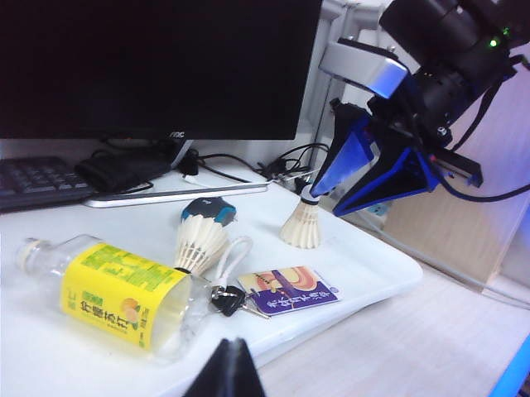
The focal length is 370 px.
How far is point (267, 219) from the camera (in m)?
0.591
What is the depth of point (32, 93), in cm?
44.4
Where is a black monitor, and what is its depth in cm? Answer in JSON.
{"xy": [190, 69], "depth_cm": 56.4}
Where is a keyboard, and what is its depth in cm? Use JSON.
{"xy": [34, 182], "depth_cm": 47.0}
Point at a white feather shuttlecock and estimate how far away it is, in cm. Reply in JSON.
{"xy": [201, 236], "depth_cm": 39.2}
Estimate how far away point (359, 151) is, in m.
0.358
